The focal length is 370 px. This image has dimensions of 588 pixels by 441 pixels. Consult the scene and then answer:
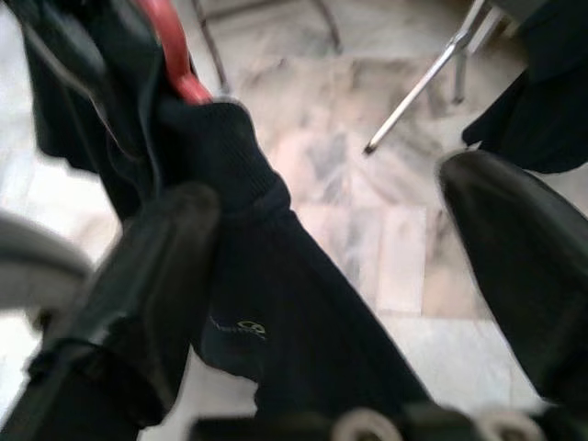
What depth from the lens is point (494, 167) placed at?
80 mm

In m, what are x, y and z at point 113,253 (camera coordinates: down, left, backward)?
(0.007, 0.033, -0.067)

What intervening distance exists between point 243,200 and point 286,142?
1.019 meters

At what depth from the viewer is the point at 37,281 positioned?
0.346m

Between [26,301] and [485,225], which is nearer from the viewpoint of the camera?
[485,225]

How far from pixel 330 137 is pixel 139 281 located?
1108mm

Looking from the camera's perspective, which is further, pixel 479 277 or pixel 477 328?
pixel 477 328

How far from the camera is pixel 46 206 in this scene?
0.906m

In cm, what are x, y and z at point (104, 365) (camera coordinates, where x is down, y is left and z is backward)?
(2.6, 3.3, -6.3)

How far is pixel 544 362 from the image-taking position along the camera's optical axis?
0.067 m

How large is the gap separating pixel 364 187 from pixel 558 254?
100.7 centimetres

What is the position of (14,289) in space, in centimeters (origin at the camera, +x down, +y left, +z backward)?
(6.6, 25.0, -32.5)

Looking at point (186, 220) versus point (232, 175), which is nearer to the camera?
point (186, 220)

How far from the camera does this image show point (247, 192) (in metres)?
0.105

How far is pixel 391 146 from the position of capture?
1.147 m

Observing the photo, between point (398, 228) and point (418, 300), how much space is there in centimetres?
20.0

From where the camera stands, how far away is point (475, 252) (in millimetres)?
87

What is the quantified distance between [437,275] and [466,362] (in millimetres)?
212

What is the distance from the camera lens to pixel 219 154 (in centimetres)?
10.5

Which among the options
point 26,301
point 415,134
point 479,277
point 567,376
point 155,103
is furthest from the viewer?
point 415,134

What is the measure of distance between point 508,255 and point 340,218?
92.7 cm

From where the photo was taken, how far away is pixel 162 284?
0.064 metres

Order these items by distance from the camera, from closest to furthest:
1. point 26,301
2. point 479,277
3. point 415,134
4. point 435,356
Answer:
point 479,277, point 26,301, point 435,356, point 415,134
